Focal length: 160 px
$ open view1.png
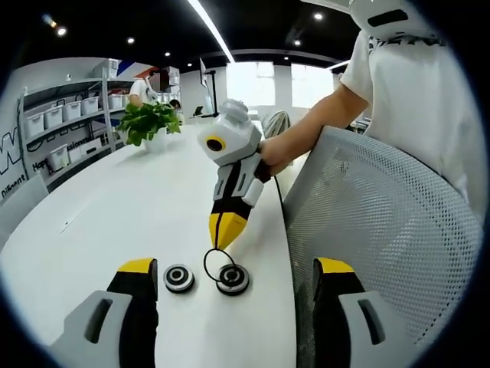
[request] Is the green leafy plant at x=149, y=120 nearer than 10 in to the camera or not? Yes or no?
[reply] No
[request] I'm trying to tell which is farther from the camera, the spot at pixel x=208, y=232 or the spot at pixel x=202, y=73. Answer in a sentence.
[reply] The spot at pixel x=202, y=73, it's more distant.
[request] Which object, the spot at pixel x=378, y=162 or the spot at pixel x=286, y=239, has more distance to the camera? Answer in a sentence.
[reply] The more distant is the spot at pixel x=286, y=239.
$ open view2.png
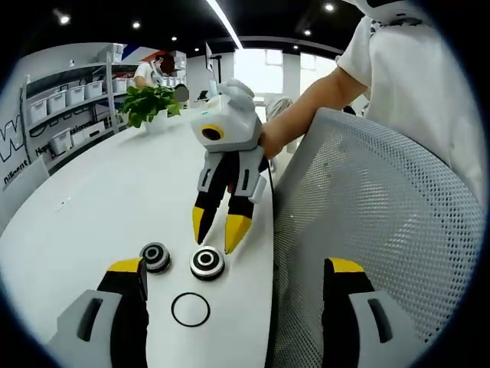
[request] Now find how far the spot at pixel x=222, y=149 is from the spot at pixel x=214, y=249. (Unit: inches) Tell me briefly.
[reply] Around 5.1 in, point to point.
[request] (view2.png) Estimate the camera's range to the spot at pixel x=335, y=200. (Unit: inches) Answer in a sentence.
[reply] Its depth is about 7.0 in.
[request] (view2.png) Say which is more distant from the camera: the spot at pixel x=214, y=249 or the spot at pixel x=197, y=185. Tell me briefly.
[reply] The spot at pixel x=197, y=185, by depth.
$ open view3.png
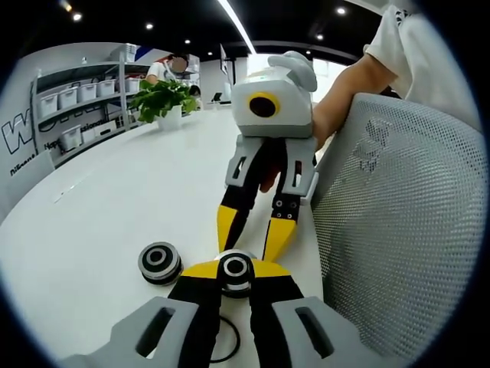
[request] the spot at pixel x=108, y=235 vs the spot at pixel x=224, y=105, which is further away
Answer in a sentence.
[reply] I'd go with the spot at pixel x=224, y=105.
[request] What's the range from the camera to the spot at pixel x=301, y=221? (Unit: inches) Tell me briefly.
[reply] Roughly 7.6 in.
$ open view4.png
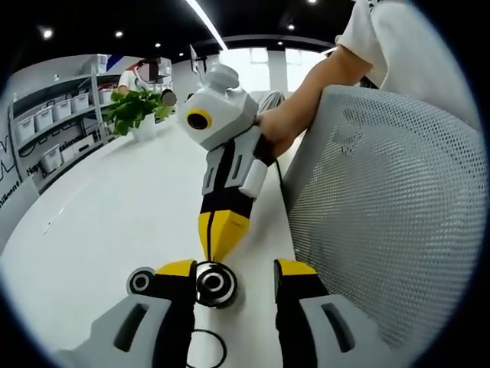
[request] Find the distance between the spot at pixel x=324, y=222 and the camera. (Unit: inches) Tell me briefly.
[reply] Close to 6.8 in.
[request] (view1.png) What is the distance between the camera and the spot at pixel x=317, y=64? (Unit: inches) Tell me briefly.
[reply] Maybe 154.8 in.
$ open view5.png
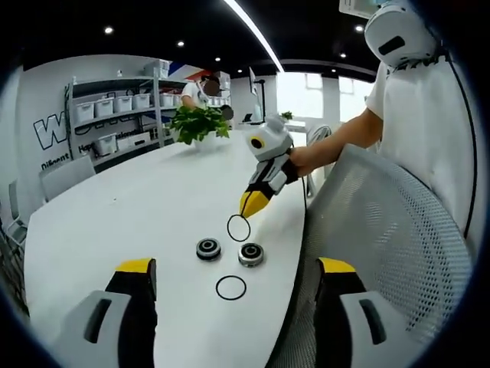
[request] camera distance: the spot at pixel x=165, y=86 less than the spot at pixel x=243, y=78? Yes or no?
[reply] Yes
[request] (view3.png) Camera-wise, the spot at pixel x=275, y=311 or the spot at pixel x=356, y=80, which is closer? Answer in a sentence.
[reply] The spot at pixel x=275, y=311 is the nearer one.
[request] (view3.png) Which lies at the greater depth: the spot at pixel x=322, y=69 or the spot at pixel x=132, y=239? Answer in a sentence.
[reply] The spot at pixel x=322, y=69 sits farther back.
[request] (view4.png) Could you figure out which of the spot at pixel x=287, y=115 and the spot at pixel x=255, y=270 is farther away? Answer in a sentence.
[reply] The spot at pixel x=287, y=115 is further.
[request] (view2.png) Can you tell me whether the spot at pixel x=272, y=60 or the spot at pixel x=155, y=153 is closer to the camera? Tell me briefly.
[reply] The spot at pixel x=155, y=153.
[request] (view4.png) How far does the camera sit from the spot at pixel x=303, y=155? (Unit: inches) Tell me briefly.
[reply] Approximately 9.6 in.
